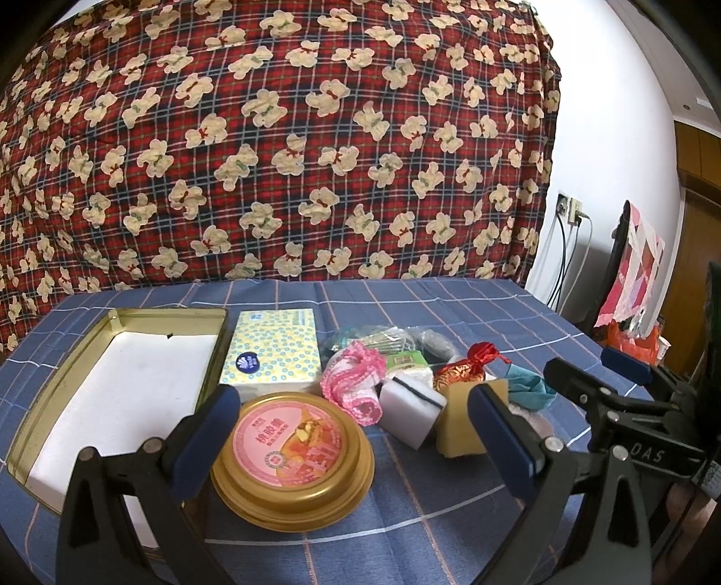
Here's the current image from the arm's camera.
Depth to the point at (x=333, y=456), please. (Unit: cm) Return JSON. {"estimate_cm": 16.0}
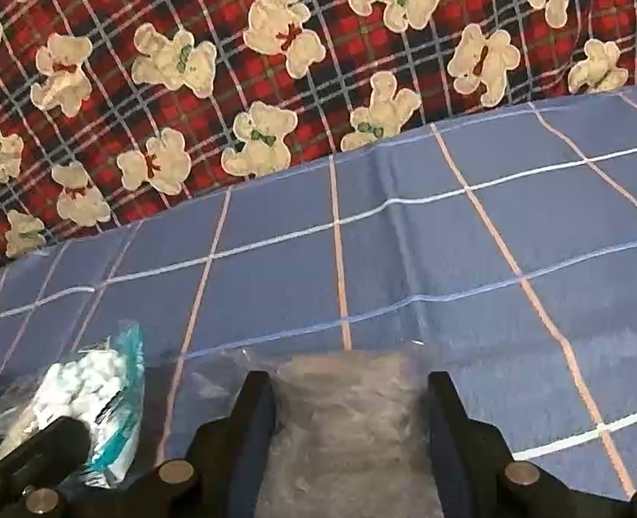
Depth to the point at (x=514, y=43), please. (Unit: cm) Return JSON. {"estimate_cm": 32.9}
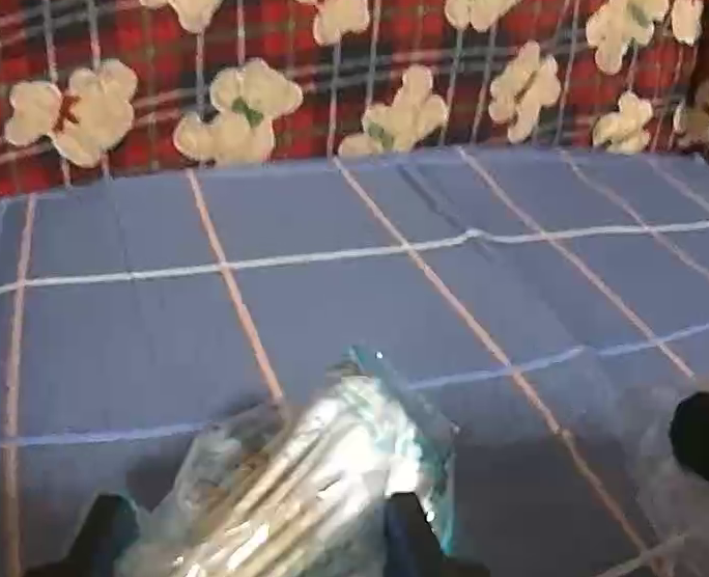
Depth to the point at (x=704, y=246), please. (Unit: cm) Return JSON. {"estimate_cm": 36.7}
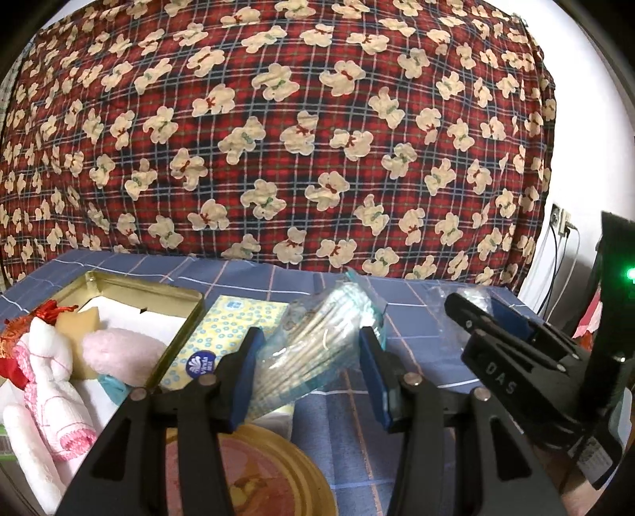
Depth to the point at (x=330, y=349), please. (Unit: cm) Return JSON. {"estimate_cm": 10.9}
